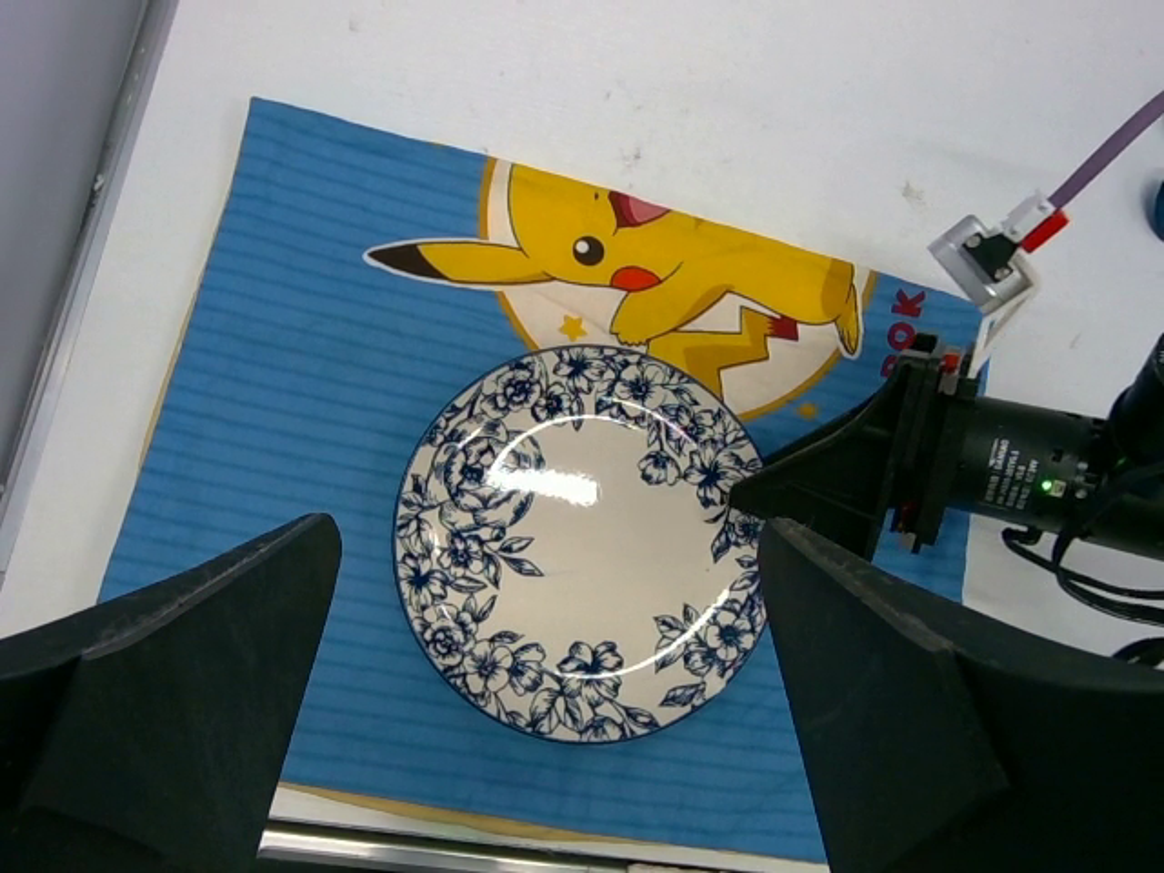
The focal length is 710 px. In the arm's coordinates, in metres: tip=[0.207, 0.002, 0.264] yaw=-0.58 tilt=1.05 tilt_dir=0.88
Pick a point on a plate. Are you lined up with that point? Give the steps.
Plate: at (579, 537)
Where the gripper would land if it went straight down: (484, 547)
Gap right in the picture ≈ 0.053 m
Gap up in the picture ≈ 0.006 m
Picture right, in the arm's axes = (cos(yaw), sin(yaw)) = (cos(-0.58), sin(-0.58)) = (0.836, -0.548)
Picture up, in the arm's axes = (-sin(yaw), cos(yaw)) = (0.548, 0.836)
Move = gap right × picture right + gap up × picture up = 0.053 × (0.836, -0.548) + 0.006 × (0.548, 0.836) = (0.048, -0.024) m
New position = tip + move = (0.207, 0.002) + (0.048, -0.024) = (0.255, -0.022) m
Distance to move = √(0.048² + (-0.024)²) = 0.054 m
Lined up (within 0.02 m)? 0.054 ≥ 0.02, so no
